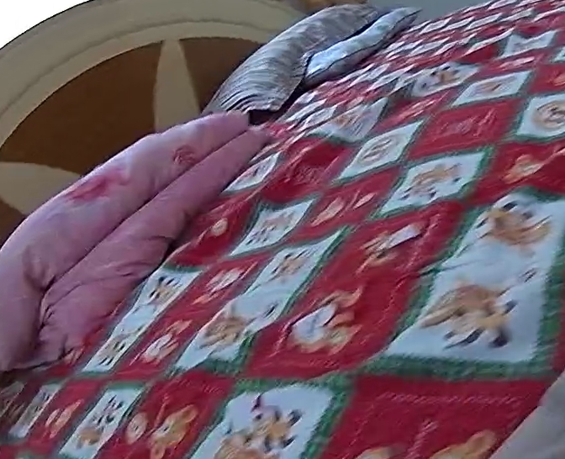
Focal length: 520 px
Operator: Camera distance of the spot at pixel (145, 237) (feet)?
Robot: Approximately 2.2 ft.
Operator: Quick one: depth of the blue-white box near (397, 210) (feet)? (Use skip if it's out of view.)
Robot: skip
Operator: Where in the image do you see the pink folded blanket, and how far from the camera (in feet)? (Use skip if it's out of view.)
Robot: (96, 252), 2.2 ft
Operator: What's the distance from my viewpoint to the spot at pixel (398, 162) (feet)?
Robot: The spot at pixel (398, 162) sits about 1.7 ft away.
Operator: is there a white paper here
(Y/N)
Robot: N
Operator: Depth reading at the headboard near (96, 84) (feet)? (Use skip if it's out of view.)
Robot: It's about 4.1 ft away.
